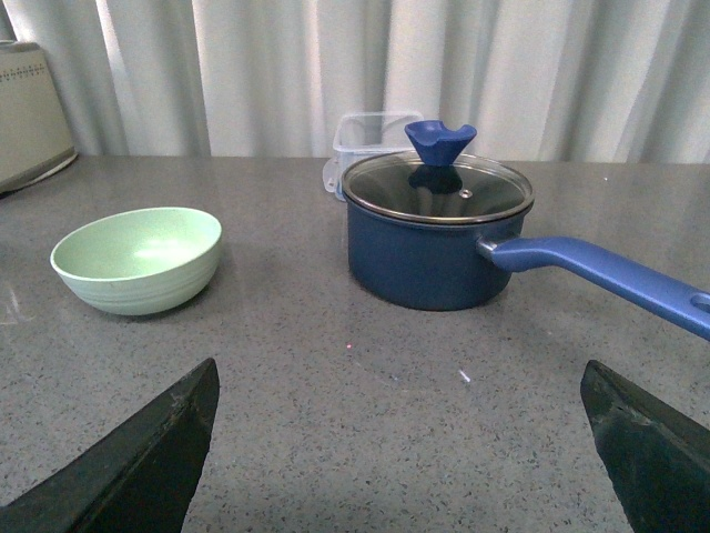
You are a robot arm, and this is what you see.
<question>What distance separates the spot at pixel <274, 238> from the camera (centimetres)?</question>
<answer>50.8 centimetres</answer>
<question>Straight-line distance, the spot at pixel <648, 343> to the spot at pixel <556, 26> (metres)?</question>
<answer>0.524 metres</answer>
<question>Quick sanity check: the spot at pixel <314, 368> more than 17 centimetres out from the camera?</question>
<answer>yes</answer>
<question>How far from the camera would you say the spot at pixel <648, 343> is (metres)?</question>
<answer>0.350 metres</answer>
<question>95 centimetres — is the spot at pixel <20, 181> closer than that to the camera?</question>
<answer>yes</answer>
